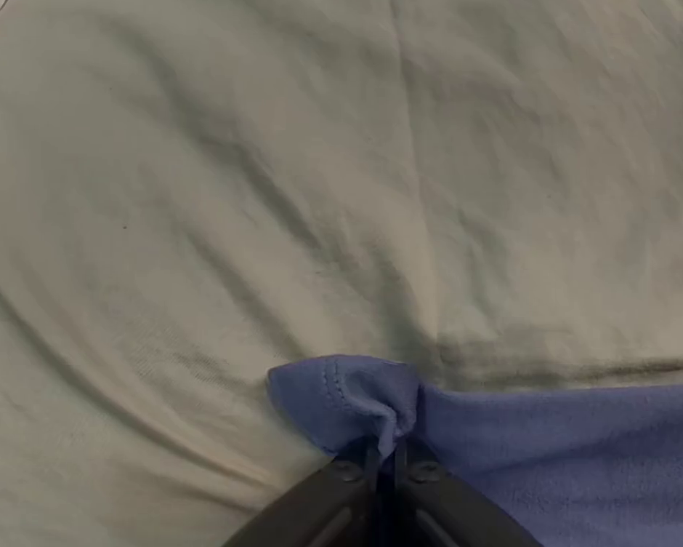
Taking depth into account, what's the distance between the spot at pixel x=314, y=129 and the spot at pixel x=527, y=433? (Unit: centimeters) The 3D distance between the spot at pixel x=314, y=129 and the spot at pixel x=527, y=433 comes to 11.2 centimetres.
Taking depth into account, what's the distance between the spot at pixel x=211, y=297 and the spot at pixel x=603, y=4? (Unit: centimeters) The 3D distance between the spot at pixel x=211, y=297 and the spot at pixel x=603, y=4 comes to 20.9 centimetres.
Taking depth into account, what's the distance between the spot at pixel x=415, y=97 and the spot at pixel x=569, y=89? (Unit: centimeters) The 3D distance between the spot at pixel x=415, y=97 and the spot at pixel x=569, y=89 comes to 5.7 centimetres.
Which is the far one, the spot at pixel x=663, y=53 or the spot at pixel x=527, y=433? For the spot at pixel x=663, y=53 versus the spot at pixel x=527, y=433, the deeper object is the spot at pixel x=663, y=53.
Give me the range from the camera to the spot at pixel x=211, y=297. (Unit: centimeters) The spot at pixel x=211, y=297 has a depth from the camera of 12.3 centimetres.
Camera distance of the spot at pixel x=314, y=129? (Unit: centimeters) From the viewpoint of this photo, the spot at pixel x=314, y=129 is 13.0 centimetres away.
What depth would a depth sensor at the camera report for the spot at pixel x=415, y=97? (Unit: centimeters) The range from the camera to the spot at pixel x=415, y=97 is 12.9 centimetres.
